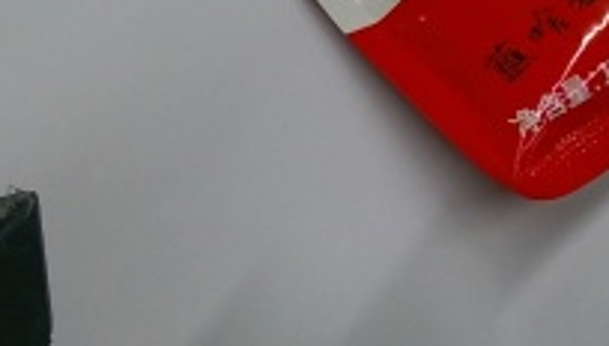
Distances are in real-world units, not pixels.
Operator: Distance of the spot at pixel x=210, y=153 relative to the spot at pixel x=341, y=114? Spell it out.
Robot: three centimetres
Operator: Distance of the spot at pixel x=58, y=34 relative to the spot at pixel x=28, y=246? Spell it out.
Robot: twelve centimetres
Operator: Distance of the spot at pixel x=497, y=52 relative to the spot at pixel x=261, y=46? Spell it out.
Robot: six centimetres
Operator: Tell me the distance from the viewpoint to the spot at pixel x=58, y=34. Spell it out.
Robot: eighteen centimetres
Operator: Give me the depth of the spot at pixel x=497, y=52. Spell it out.
Robot: fifteen centimetres
Operator: How far away from the viewer does the spot at pixel x=28, y=246 sit? Spell it out.
Robot: eight centimetres
